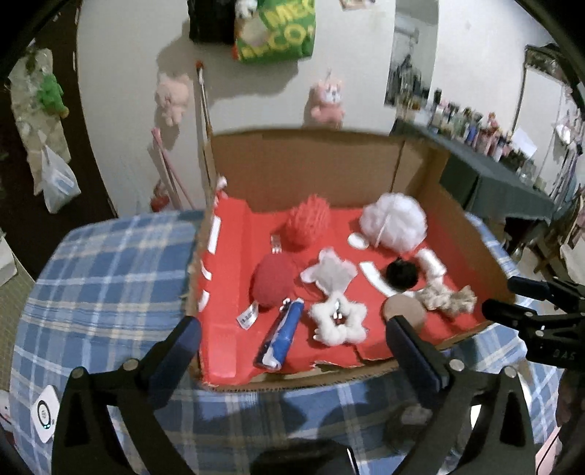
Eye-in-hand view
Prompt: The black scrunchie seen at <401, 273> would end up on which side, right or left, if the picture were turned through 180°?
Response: left

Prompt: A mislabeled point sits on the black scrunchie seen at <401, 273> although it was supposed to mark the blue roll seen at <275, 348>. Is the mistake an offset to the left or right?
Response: right

